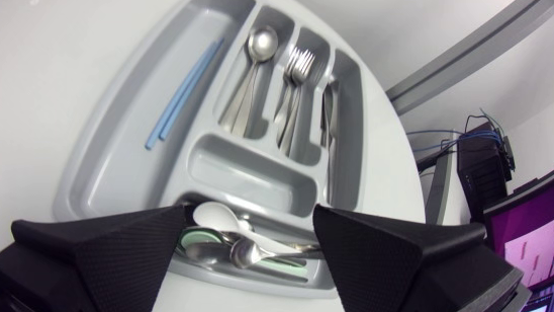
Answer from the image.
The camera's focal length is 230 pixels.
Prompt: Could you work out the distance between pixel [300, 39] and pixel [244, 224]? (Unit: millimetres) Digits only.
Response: 280

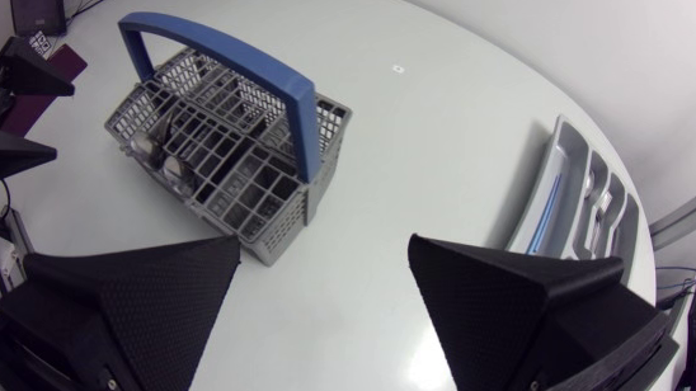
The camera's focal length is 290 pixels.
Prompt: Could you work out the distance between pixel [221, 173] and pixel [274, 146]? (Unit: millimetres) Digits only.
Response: 50

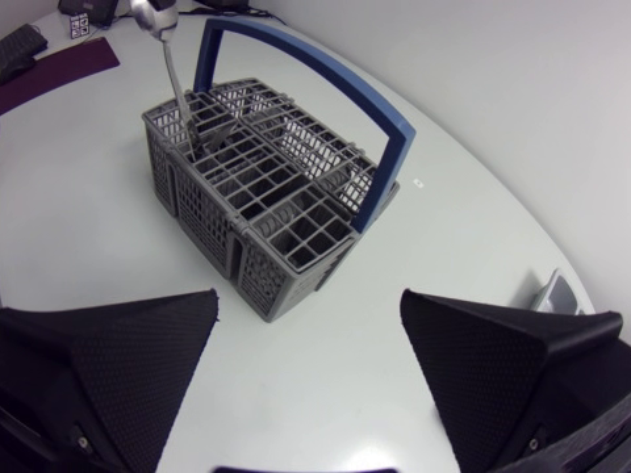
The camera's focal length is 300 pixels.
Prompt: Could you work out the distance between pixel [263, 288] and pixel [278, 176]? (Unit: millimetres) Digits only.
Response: 94

